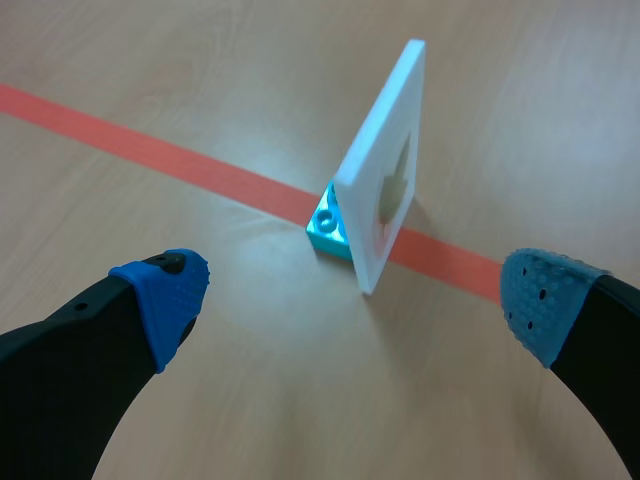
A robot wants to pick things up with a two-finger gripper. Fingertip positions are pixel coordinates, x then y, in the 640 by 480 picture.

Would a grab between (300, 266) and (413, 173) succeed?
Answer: No

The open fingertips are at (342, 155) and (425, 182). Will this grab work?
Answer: Yes

